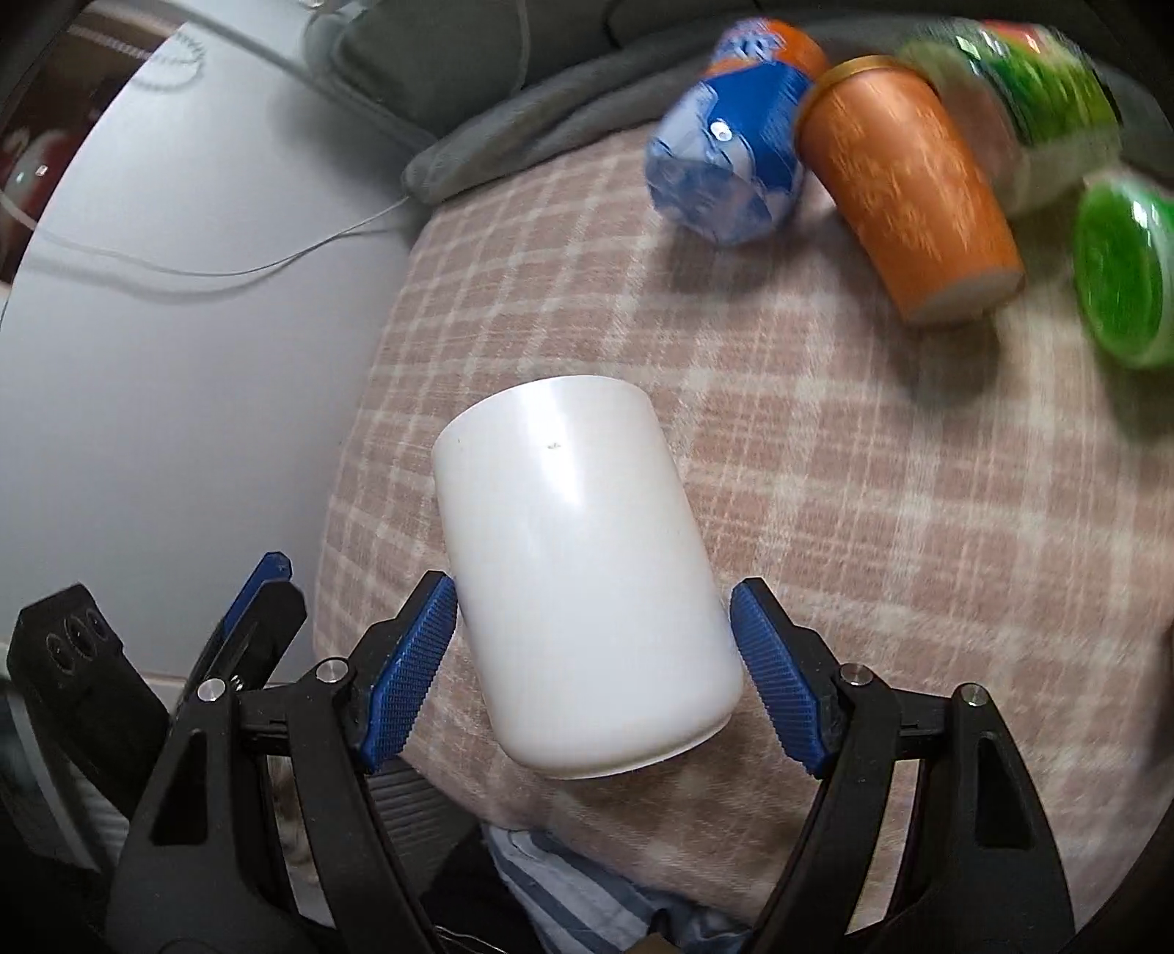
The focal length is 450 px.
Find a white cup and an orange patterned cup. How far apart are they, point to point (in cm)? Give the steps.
White cup: at (601, 641), depth ≈ 9.1 cm
Orange patterned cup: at (874, 130), depth ≈ 9.3 cm
Offset across the image ≈ 16.9 cm
Depth offset = 9.3 - 9.1 = 0.2 cm
Distance = √(offset across the image² + depth offset²) = √(16.9² + 0.2²) = 16.9 cm
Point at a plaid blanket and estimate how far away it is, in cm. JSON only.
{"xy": [960, 501], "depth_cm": 11.5}
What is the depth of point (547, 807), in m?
0.17
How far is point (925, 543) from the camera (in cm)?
11.9
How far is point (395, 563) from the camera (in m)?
0.27
